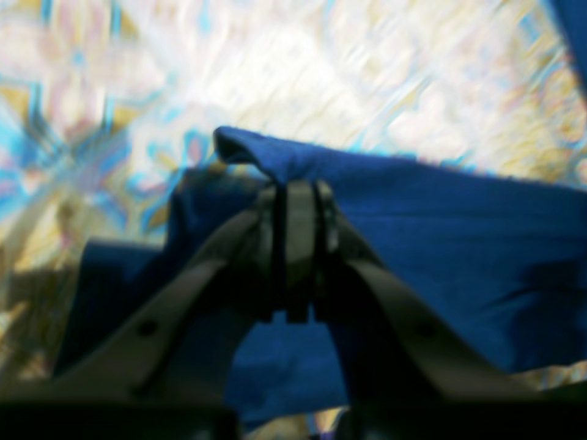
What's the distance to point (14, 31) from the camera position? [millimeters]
The camera is 166 mm from point (14, 31).
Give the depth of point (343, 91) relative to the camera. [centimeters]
It's 24.1 cm away.
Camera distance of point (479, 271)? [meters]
Roughly 0.268 m.
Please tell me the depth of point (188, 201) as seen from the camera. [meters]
0.192 m or so.
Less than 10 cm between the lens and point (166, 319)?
yes
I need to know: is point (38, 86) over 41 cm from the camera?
no
